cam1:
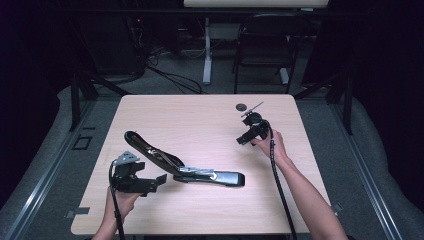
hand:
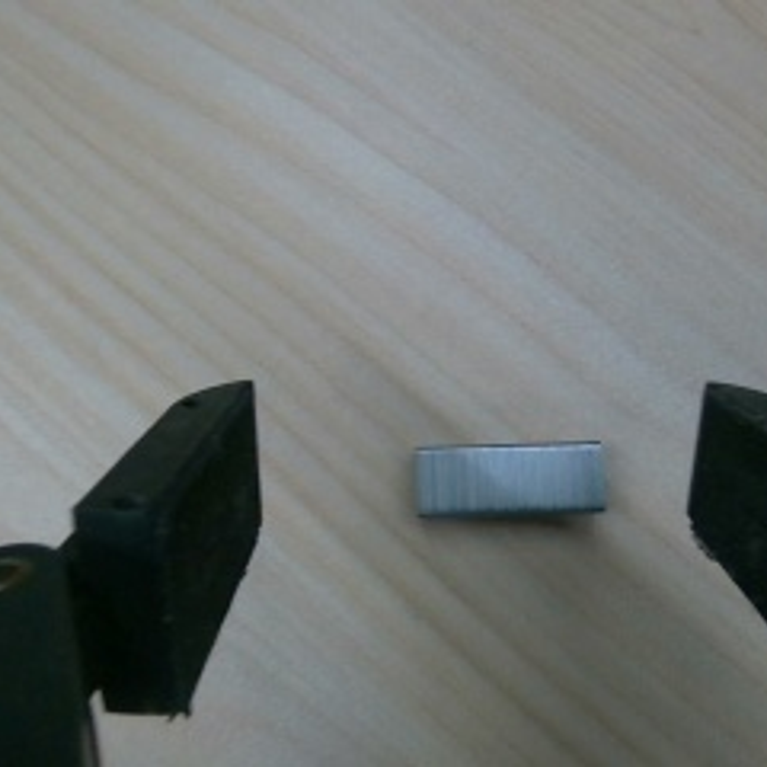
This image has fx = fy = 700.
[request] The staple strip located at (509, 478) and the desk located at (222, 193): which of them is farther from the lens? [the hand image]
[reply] the desk
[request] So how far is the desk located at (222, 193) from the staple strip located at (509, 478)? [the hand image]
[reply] 8.6 centimeters
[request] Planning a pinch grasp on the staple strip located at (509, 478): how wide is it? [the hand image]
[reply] 1.3 centimeters
